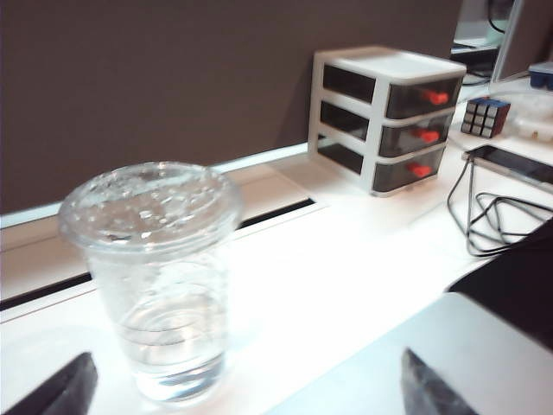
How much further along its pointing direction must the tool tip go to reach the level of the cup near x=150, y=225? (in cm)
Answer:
Approximately 10.3 centimetres
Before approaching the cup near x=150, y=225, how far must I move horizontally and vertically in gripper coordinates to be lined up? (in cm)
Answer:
5.8 centimetres to the left, 2.3 centimetres down
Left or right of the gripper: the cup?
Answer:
Left
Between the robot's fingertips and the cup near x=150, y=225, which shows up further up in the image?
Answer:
The cup near x=150, y=225
